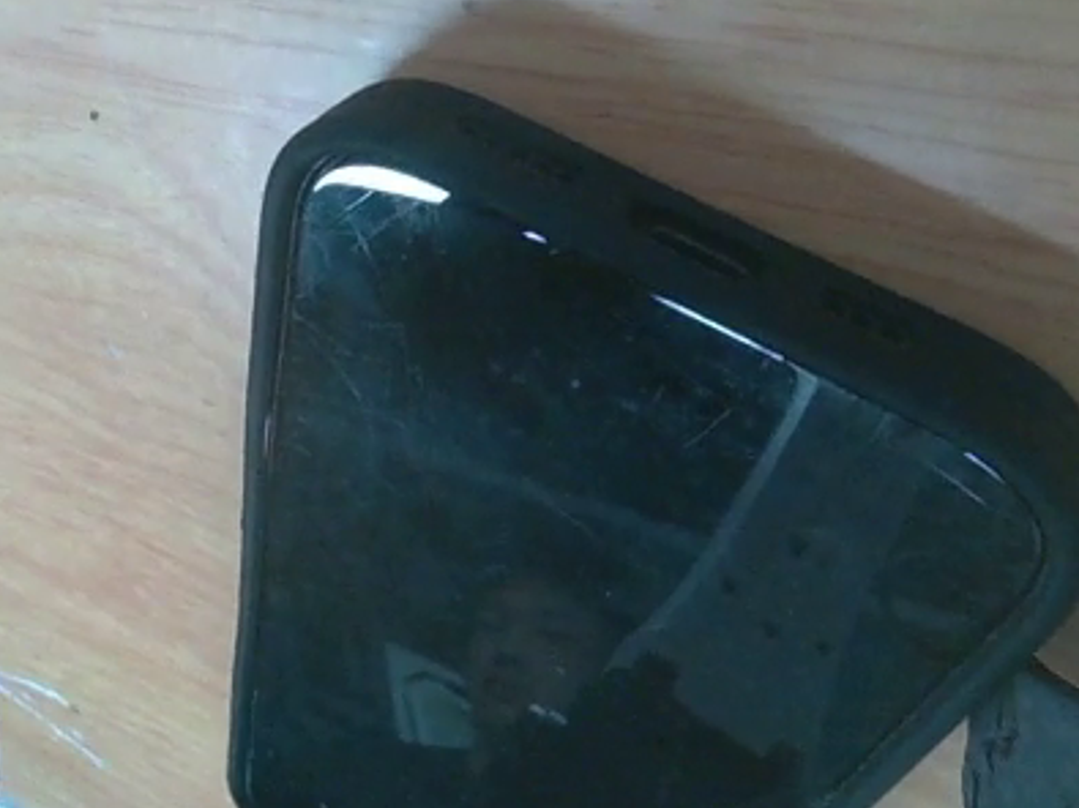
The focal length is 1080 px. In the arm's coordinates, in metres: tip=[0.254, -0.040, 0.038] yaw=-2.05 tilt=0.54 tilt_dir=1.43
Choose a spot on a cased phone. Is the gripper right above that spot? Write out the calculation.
Cased phone: at (637, 612)
Where the gripper would land: (555, 613)
Offset right in the picture: about 0.008 m
Offset up in the picture: about 0.004 m
Picture right, in the arm's axes = (cos(yaw), sin(yaw)) = (cos(-2.05), sin(-2.05)) = (-0.461, -0.887)
Picture up, in the arm's axes = (-sin(yaw), cos(yaw)) = (0.887, -0.461)
Move = offset right * picture right + offset up * picture up = 0.008 * (-0.461, -0.887) + 0.004 * (0.887, -0.461) = (0.000, -0.009) m
Goal = tip + move = (0.254, -0.040) + (0.000, -0.009) = (0.254, -0.049) m
Distance to move = sqrt(0.000^2 + (-0.009)^2) = 0.009 m
Lined up (within 0.02 m)? 0.009 < 0.02, so yes
